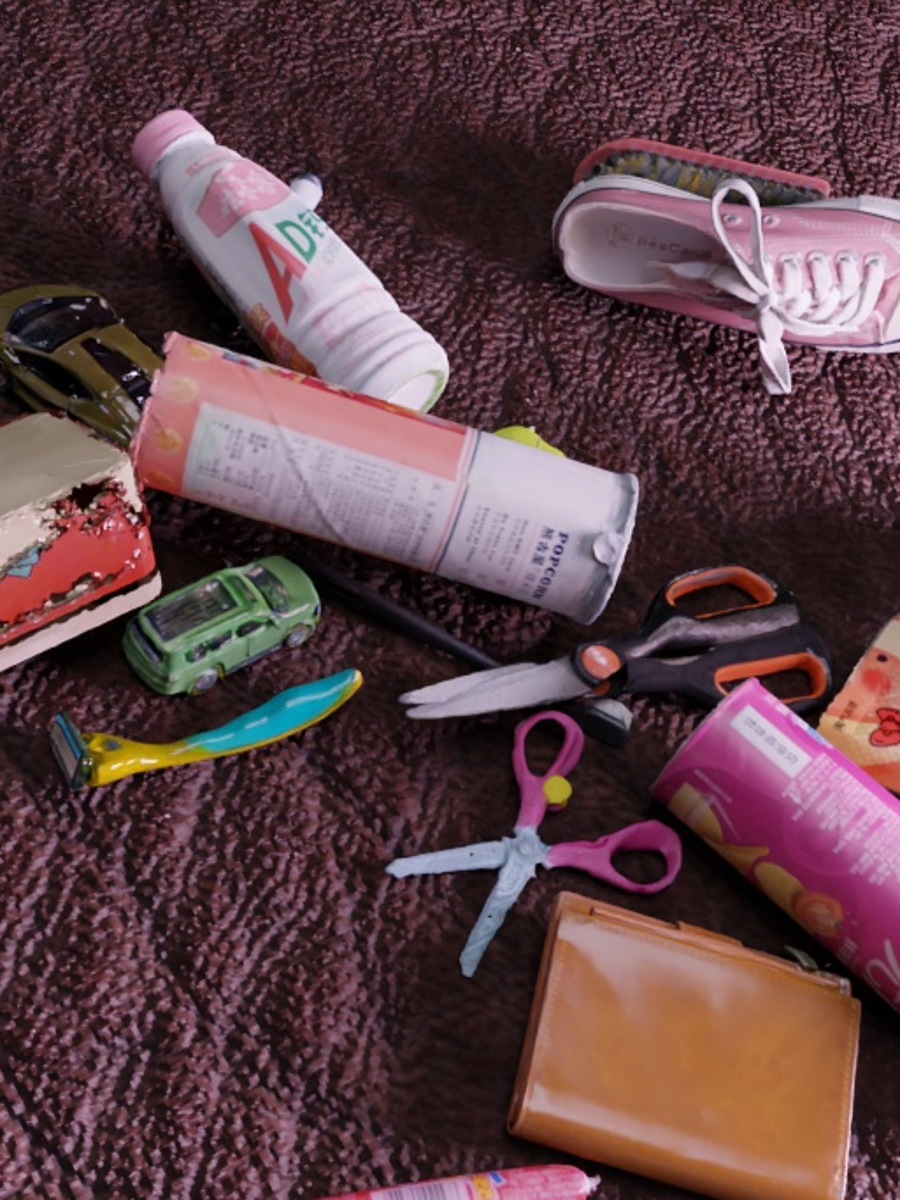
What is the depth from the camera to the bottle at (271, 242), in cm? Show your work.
Edges: (177, 108), (404, 407)
Actual size across the line of sight ≈ 18.8 cm
Size in pixels = √((404 - 177)² + (407 - 108)²) = 375 px
Focal length ≈ 1610 px
Distance from the camera = focal length × actual size / size in pixels = 1610 × 18.8 / 375 = 80.7 cm
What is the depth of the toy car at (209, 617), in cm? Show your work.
Edges: (132, 667), (311, 580)
Actual size across the line of sight ≈ 8.8 cm
Size in pixels = √((311 - 132)² + (667 - 580)²) = 199 px
Distance from the camera = focal length × actual size / size in pixels = 1610 × 8.8 / 199 = 71.2 cm
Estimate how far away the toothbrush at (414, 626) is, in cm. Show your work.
Edges: (287, 555), (631, 733)
Actual size across the line of sight ≈ 17.8 cm
Size in pixels = √((631 - 287)² + (733 - 555)²) = 387 px
Distance from the camera = focal length × actual size / size in pixels = 1610 × 17.8 / 387 = 74.1 cm
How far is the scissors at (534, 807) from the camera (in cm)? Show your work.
Edges: (469, 976), (637, 823)
Actual size across the line of sight ≈ 9.7 cm
Size in pixels = √((637 - 469)² + (976 - 823)²) = 227 px
Distance from the camera = focal length × actual size / size in pixels = 1610 × 9.7 / 227 = 68.8 cm
